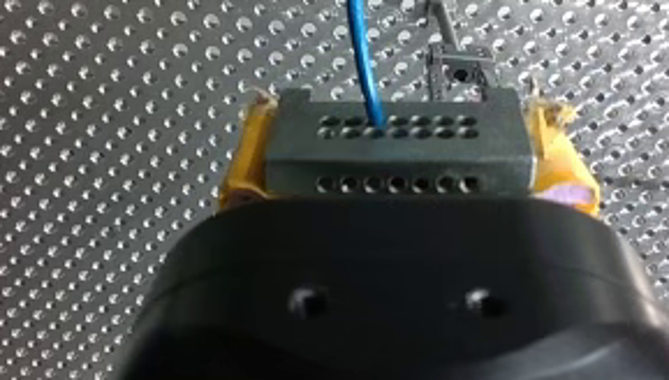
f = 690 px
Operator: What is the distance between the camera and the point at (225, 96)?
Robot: 45.7 cm
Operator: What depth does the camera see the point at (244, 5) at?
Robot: 42.7 cm
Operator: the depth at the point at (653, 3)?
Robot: 41.2 cm
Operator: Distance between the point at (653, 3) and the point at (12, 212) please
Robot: 45.3 cm
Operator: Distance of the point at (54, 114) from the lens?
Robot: 47.1 cm
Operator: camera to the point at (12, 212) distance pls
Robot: 51.1 cm
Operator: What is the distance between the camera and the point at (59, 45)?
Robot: 44.7 cm
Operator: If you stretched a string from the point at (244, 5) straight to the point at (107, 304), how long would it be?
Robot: 26.4 cm
